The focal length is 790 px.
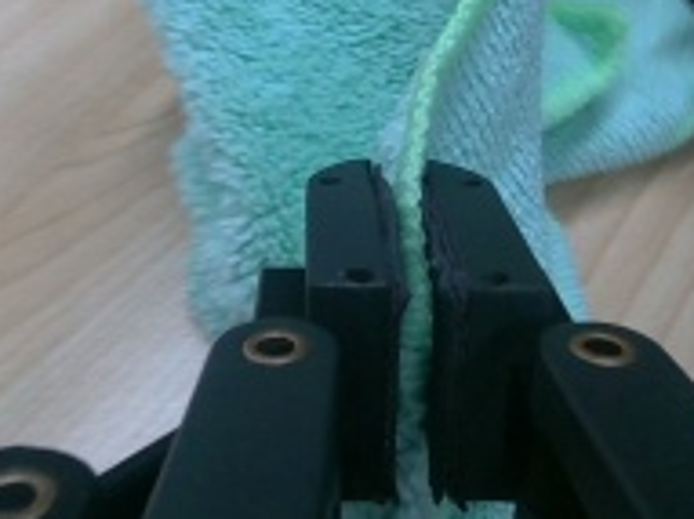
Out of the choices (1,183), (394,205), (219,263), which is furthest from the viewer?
(1,183)

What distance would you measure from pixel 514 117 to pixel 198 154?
67 mm

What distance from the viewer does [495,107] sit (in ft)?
0.465

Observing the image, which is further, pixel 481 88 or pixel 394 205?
pixel 481 88

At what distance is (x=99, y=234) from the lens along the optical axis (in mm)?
179

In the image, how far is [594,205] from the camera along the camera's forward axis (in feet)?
0.611

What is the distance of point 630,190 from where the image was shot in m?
0.189

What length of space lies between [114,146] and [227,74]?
0.134 feet

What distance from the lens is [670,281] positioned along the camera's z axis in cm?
17.9

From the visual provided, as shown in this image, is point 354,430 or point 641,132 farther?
point 641,132

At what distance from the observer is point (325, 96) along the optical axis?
0.540ft

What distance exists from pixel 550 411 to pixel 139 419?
0.110 metres

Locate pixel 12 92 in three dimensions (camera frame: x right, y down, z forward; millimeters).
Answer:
(-83, -42, 194)

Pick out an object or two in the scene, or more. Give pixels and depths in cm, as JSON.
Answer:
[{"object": "cloth", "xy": [354, 5], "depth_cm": 17.0}]

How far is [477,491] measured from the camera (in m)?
0.088

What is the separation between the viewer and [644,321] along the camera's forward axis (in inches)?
6.86

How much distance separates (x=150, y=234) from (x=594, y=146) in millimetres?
104

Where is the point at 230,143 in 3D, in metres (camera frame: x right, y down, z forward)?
(-0.024, -0.024, 0.160)
